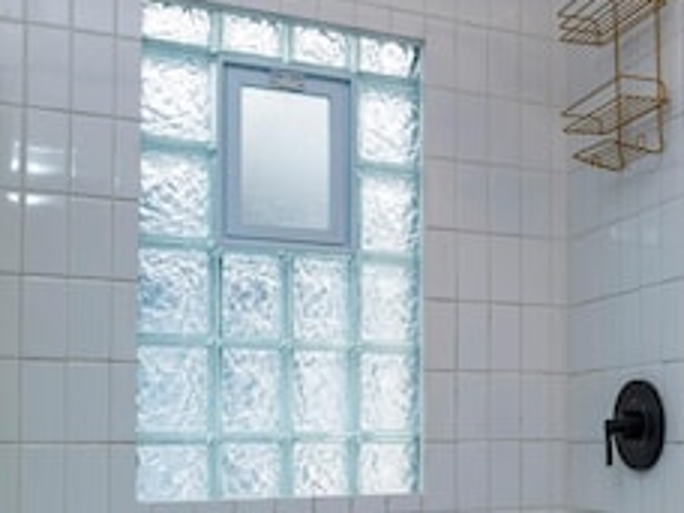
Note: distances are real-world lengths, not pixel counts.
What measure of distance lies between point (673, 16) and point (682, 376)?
29.5 inches

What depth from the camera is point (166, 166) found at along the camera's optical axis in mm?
2270

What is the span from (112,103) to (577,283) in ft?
3.59

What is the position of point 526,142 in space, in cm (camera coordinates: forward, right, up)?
(244, 46, 28)

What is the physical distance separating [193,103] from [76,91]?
0.78 feet

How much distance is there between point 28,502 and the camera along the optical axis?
206 cm

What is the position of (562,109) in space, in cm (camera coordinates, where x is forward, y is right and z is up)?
(247, 55, 37)

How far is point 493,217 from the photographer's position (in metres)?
2.39

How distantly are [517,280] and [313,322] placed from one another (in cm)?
50

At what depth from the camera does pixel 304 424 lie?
2267 mm

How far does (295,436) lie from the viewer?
226 centimetres

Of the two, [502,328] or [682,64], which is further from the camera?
[502,328]

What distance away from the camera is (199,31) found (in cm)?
233

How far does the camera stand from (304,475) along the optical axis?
7.37 ft

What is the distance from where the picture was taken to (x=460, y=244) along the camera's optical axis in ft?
7.72

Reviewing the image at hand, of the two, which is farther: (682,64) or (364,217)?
(364,217)

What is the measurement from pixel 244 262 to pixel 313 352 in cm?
25

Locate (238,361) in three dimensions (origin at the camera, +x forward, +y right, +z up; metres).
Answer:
(2.25, -0.22, -0.24)

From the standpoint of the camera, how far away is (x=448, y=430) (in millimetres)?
2276

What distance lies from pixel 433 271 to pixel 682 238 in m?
0.62
